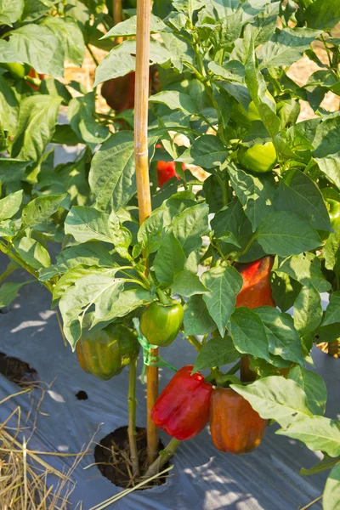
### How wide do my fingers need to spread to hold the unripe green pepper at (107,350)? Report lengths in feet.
0.3 ft

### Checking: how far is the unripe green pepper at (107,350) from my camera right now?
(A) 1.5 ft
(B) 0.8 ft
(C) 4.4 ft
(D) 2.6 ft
(C)

